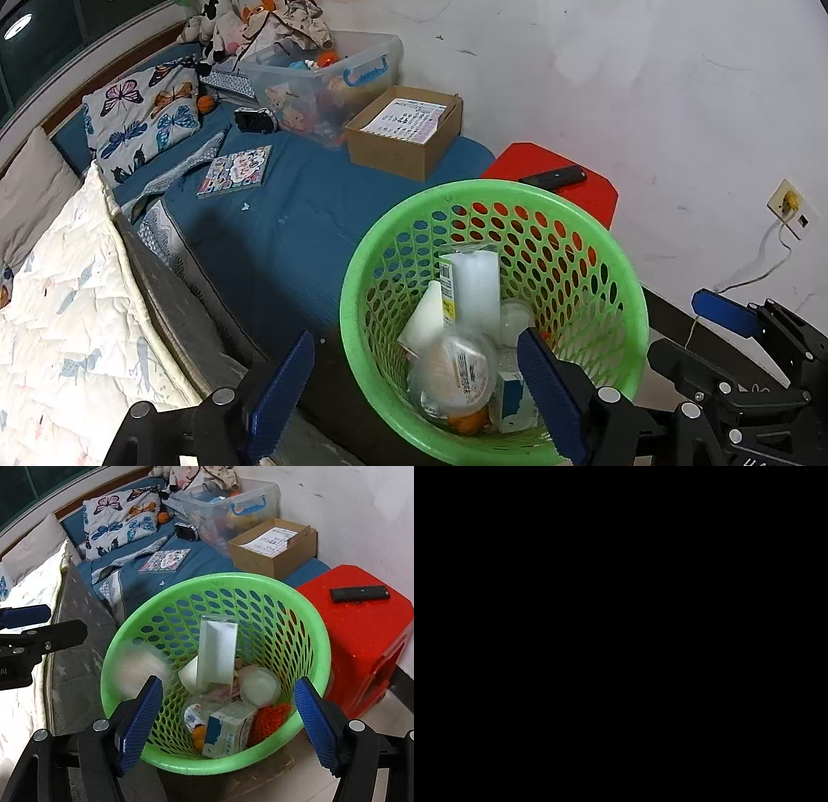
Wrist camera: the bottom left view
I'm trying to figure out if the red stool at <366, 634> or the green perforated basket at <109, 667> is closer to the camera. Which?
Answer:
The green perforated basket
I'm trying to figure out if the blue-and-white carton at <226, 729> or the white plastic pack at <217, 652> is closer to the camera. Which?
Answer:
The blue-and-white carton
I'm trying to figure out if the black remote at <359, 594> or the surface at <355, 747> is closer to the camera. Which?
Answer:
The surface at <355, 747>
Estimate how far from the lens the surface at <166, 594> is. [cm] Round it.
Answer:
About 33 cm
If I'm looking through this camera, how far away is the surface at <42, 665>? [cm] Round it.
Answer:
About 25 cm
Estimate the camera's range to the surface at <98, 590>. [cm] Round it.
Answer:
About 107 cm
